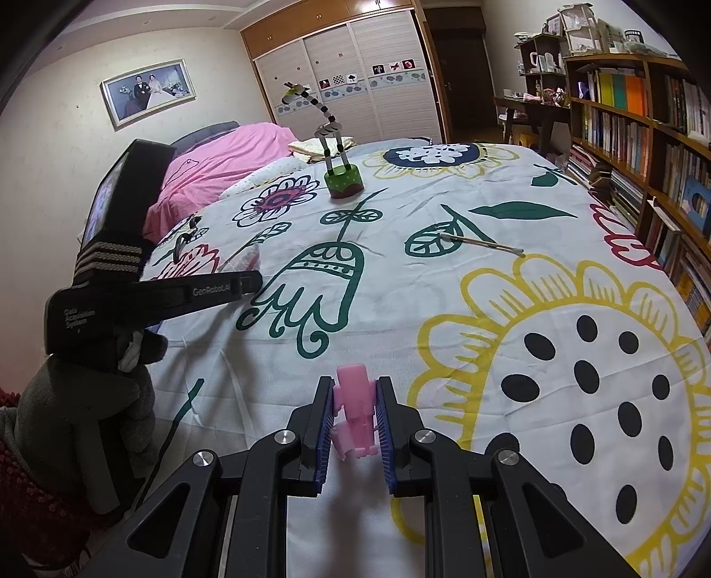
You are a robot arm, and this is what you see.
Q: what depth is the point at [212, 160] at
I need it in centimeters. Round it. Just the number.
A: 147
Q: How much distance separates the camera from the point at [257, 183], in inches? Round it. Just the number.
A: 57
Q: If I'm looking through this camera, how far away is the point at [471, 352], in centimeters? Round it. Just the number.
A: 14
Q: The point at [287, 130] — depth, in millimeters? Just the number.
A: 2265
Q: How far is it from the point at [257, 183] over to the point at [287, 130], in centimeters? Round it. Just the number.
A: 136
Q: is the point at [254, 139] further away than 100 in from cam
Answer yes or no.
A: no
